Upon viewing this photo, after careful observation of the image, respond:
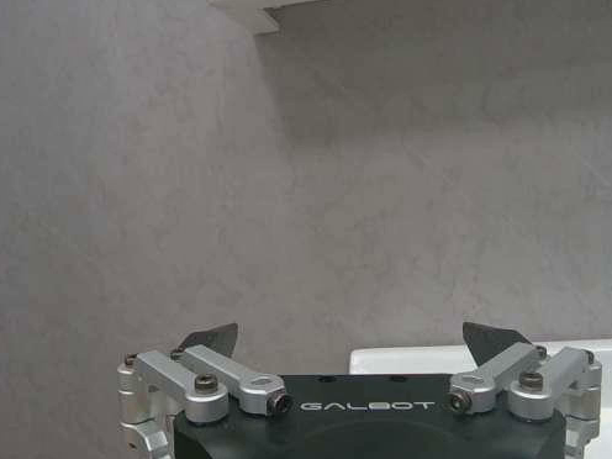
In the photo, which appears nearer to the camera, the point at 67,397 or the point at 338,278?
the point at 338,278

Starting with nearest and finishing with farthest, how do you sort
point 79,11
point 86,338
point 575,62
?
point 575,62 < point 79,11 < point 86,338

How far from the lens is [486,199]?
0.48 m

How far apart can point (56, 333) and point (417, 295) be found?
1.454ft

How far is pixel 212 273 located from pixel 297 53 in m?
0.26

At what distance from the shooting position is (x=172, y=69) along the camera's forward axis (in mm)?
515

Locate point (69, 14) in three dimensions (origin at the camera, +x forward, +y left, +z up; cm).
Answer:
(52.4, 25.5, 23.3)

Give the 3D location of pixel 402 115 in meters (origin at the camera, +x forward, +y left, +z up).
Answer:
(0.481, -0.098, 0.115)

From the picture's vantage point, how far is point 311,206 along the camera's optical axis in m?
0.52

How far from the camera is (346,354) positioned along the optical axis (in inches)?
21.50

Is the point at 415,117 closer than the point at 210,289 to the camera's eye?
Yes

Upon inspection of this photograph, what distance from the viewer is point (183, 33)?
505mm

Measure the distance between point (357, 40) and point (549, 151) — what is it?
21.9 cm

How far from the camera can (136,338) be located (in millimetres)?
593

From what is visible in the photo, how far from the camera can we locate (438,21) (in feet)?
1.50

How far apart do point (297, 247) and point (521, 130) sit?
0.26 metres

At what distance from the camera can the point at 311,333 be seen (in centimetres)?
54.9

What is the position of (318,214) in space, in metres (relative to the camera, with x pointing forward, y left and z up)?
(0.519, -0.015, 0.017)

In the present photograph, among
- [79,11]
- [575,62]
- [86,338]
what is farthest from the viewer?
[86,338]

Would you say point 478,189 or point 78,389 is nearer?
point 478,189

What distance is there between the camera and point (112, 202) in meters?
0.56

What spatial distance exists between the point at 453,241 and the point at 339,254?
120 millimetres

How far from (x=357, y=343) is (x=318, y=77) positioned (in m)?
0.29
